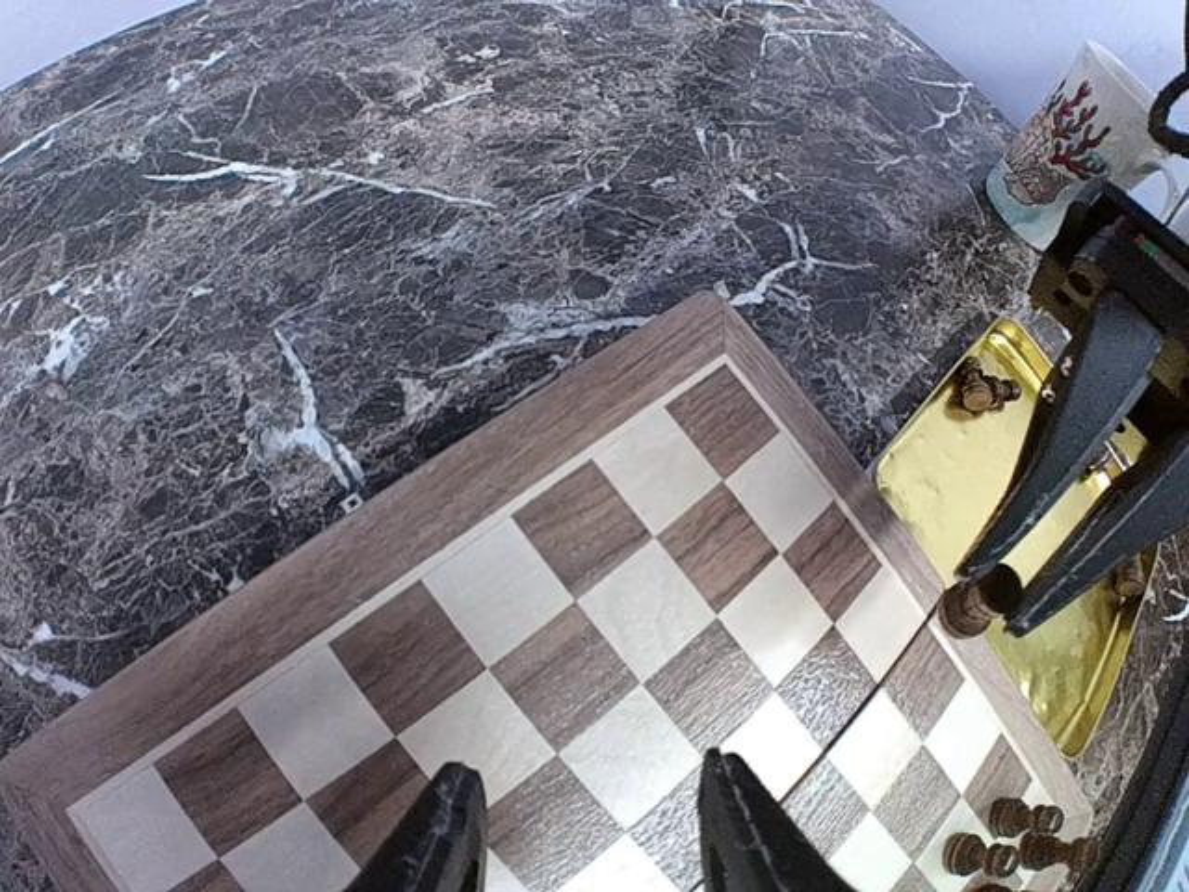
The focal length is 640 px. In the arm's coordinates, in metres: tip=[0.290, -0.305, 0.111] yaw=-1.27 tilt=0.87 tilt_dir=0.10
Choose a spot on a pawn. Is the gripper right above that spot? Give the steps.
Pawn: at (968, 855)
Where the gripper would land: (532, 763)
Error right in the image ≈ 0.146 m
Error up in the image ≈ -0.050 m
Image right, in the arm's axes = (cos(yaw), sin(yaw)) = (cos(-1.27), sin(-1.27)) = (0.296, -0.955)
Image up, in the arm's axes = (-sin(yaw), cos(yaw)) = (0.955, 0.296)
Move = error right × image right + error up × image up = 0.146 × (0.296, -0.955) + (-0.050) × (0.955, 0.296) = (-0.005, -0.154) m
Goal = tip + move = (0.290, -0.305) + (-0.005, -0.154) = (0.285, -0.459) m
Length of the move = √((-0.005)² + (-0.154)²) = 0.154 m
Lined up (within 0.02 m)? 0.154 ≥ 0.02, so no
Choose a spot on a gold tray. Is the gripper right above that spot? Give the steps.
Gold tray: at (942, 472)
Where the gripper would land: (532, 763)
Error right in the image ≈ 0.187 m
Error up in the image ≈ 0.105 m
Image right, in the arm's axes = (cos(yaw), sin(yaw)) = (cos(-1.27), sin(-1.27)) = (0.296, -0.955)
Image up, in the arm's axes = (-sin(yaw), cos(yaw)) = (0.955, 0.296)
Move = error right × image right + error up × image up = 0.187 × (0.296, -0.955) + 0.105 × (0.955, 0.296) = (0.156, -0.148) m
Goal = tip + move = (0.290, -0.305) + (0.156, -0.148) = (0.446, -0.453) m
Length of the move = √(0.156² + (-0.148)²) = 0.215 m
Lined up (within 0.02 m)? 0.215 ≥ 0.02, so no
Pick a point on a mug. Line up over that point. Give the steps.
Mug: at (1087, 134)
Where the gripper would land: (532, 763)
Error right in the image ≈ 0.321 m
Error up in the image ≈ 0.295 m
Image right, in the arm's axes = (cos(yaw), sin(yaw)) = (cos(-1.27), sin(-1.27)) = (0.296, -0.955)
Image up, in the arm's axes = (-sin(yaw), cos(yaw)) = (0.955, 0.296)
Move = error right × image right + error up × image up = 0.321 × (0.296, -0.955) + 0.295 × (0.955, 0.296) = (0.377, -0.219) m
Goal = tip + move = (0.290, -0.305) + (0.377, -0.219) = (0.667, -0.524) m
Length of the move = √(0.377² + (-0.219)²) = 0.436 m
Lined up before moving (within 0.02 m)? 0.436 ≥ 0.02, so no
